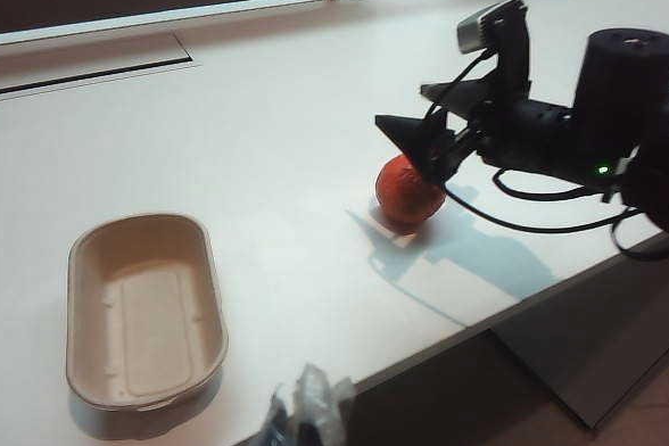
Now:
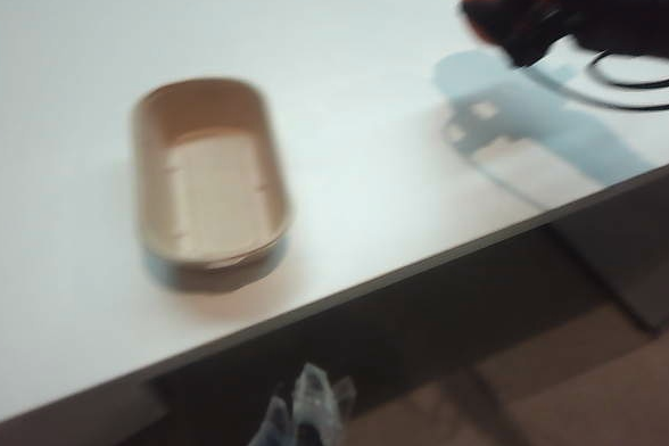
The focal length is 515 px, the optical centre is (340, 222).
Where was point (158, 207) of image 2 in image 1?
[90, 347]
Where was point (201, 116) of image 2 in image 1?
[138, 251]
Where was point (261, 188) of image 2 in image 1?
[196, 319]
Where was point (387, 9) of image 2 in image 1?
[315, 144]
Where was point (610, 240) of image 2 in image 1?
[541, 340]
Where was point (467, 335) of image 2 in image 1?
out of view
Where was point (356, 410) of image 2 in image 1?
out of view
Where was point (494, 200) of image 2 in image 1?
[422, 319]
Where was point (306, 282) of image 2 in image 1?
[243, 416]
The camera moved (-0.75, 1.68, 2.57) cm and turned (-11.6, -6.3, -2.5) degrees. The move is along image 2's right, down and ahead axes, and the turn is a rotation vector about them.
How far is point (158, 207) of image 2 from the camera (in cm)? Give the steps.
Same point in image 1: (90, 347)
Lens distortion: small
With the camera's turn undone = (90, 347) rotated by (11.6, 6.3, 2.5) degrees = (159, 228)
Disparity in y = 228 - 207 = 21 px
Pixels from centre = 228 - 222 = 6 px
Depth = (focal length * move down - pixels from centre * move ahead) / disparity = (515 * 1.68 - 6 * 2.57) / 21 = (865.2 - 15.42) / 21 = 849.78 / 21 = 40.5 cm
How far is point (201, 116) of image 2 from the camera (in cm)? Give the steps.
Same point in image 1: (138, 251)
Lens distortion: small
With the camera's turn undone = (138, 251) rotated by (11.6, 6.3, 2.5) degrees = (200, 139)
Disparity in y = 139 - 116 = 23 px
Pixels from centre = 139 - 222 = -83 px
Depth = (focal length * move down - pixels from centre * move ahead) / disparity = (515 * 1.68 - (-83) * 2.57) / 23 = (865.2 - (-213.31)) / 23 = 1078.51 / 23 = 46.9 cm
